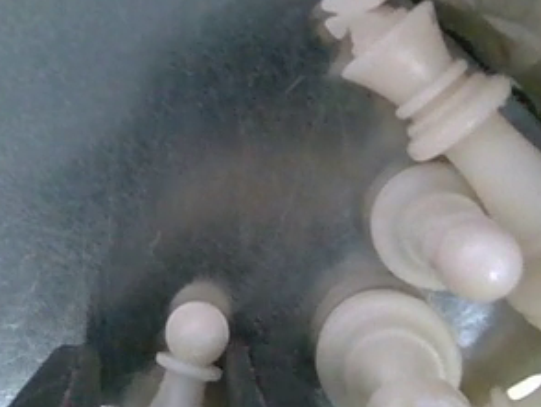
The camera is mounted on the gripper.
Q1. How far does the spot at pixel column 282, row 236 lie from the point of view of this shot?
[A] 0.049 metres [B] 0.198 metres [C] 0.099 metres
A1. [C] 0.099 metres

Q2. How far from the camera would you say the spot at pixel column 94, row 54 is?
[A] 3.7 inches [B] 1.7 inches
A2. [A] 3.7 inches

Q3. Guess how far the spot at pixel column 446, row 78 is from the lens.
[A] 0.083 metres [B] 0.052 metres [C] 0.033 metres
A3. [A] 0.083 metres

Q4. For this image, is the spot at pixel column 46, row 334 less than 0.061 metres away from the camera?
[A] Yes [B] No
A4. [B] No

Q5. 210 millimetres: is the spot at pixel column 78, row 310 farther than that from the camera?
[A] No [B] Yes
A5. [A] No

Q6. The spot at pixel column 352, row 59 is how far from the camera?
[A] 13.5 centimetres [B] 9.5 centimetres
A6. [B] 9.5 centimetres

